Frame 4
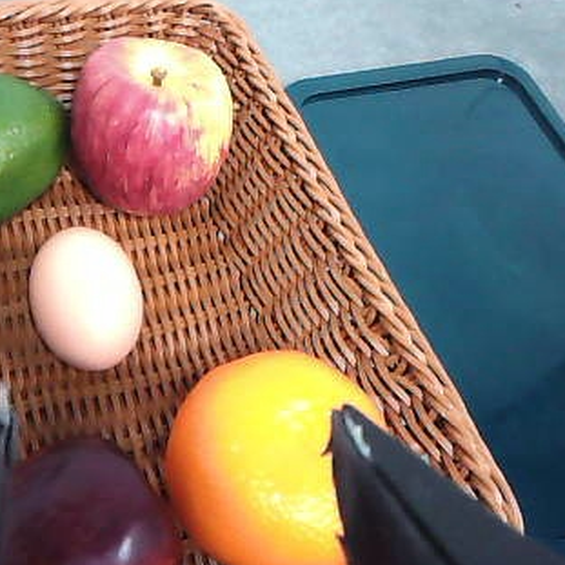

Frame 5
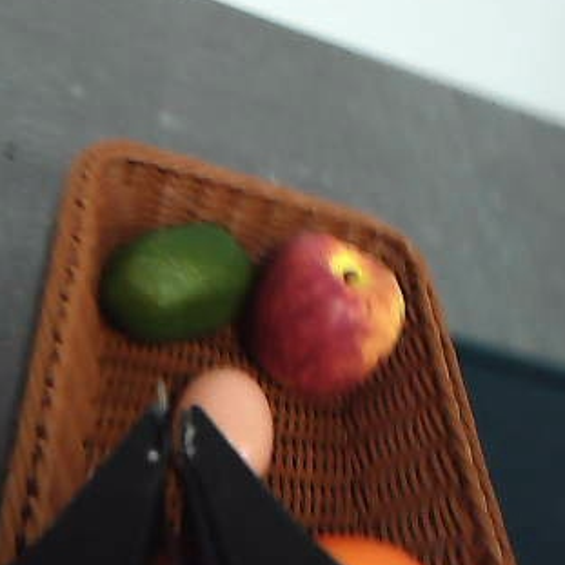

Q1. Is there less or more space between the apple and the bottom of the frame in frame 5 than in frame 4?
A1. Less

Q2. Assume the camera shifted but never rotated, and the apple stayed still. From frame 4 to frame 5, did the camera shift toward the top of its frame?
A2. Yes

